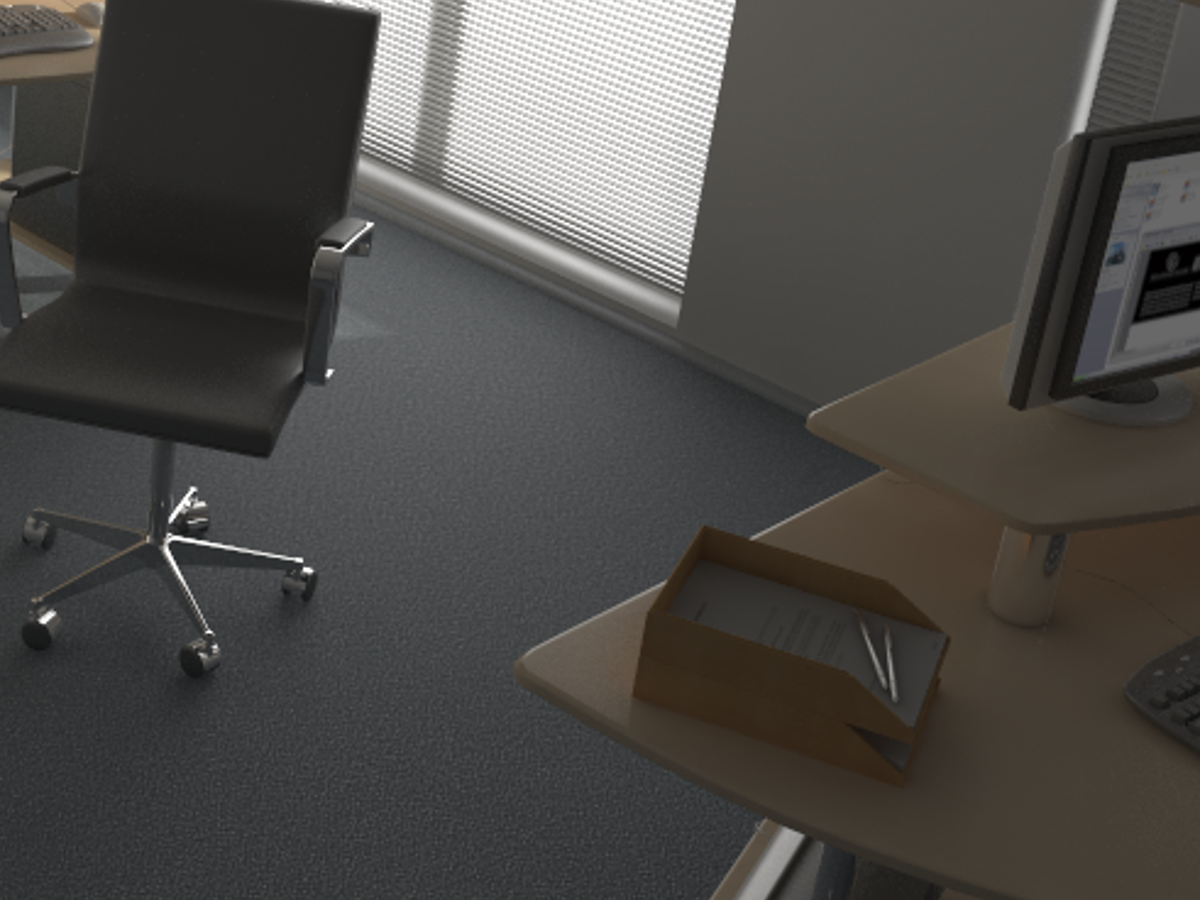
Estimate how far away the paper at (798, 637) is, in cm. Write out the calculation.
Opposite edges: (693, 570), (931, 682)
Actual size: about 30.0 cm
Size in pixels = sqrt((931 - 693)^2 + (682 - 570)^2) = 263 px
Focal length: about 2170 px
Depth = focal length * actual size / size in pixels = 2170 * 30.0 / 263 = 247.5 cm
